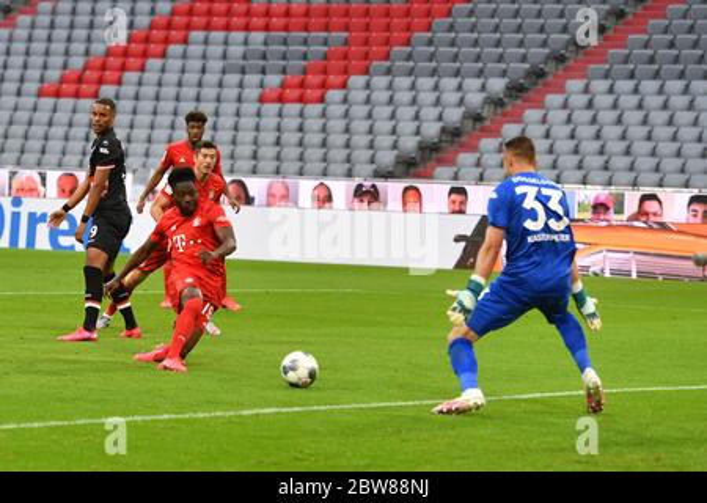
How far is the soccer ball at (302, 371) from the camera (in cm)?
1325.8
